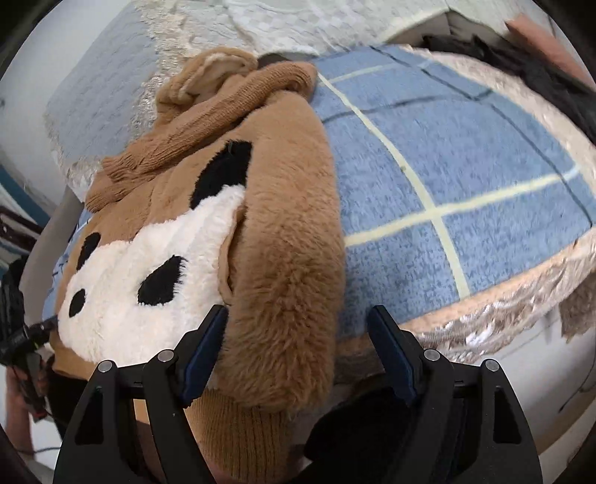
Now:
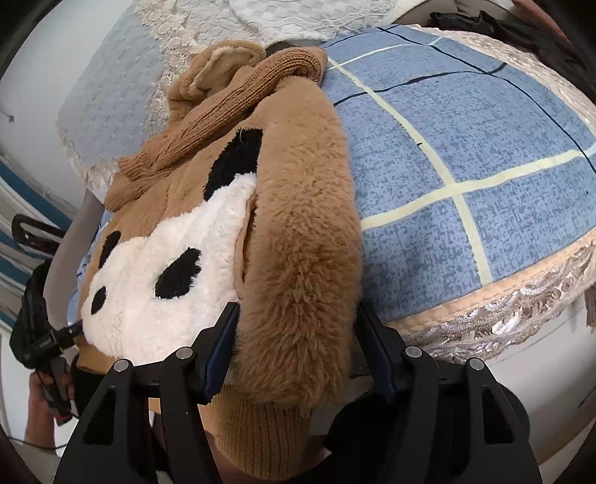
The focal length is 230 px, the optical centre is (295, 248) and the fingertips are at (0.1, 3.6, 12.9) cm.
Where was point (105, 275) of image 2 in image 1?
[84, 277]
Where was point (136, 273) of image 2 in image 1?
[118, 278]
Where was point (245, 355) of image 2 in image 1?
[232, 360]
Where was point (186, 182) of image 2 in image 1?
[170, 189]
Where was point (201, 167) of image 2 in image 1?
[187, 174]
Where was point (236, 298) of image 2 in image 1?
[222, 303]
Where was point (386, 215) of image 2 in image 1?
[369, 233]
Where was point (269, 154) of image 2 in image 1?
[259, 168]
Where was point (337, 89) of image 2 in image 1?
[325, 106]
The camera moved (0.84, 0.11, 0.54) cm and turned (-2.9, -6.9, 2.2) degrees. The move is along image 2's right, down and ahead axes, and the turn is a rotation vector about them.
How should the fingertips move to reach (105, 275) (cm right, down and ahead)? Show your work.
In image 1: (84, 277)
Lens distortion: too large to triangulate
Depth ≈ 22.0 cm
Right of the camera ≈ -24.7 cm
Down from the camera ≈ 3.5 cm
Offset = (right, down, depth) - fingertips = (-24.7, 3.5, 22.0) - (0.1, 3.6, 12.9) = (-24.8, -0.1, 9.1) cm
Is that point where the fingertips would close? no
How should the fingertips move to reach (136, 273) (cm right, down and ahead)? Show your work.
In image 1: (118, 278)
Lens distortion: too large to triangulate
Depth ≈ 18.5 cm
Right of the camera ≈ -15.7 cm
Down from the camera ≈ 2.4 cm
Offset = (right, down, depth) - fingertips = (-15.7, 2.4, 18.5) - (0.1, 3.6, 12.9) = (-15.8, -1.2, 5.6) cm
Is that point where the fingertips would close? no
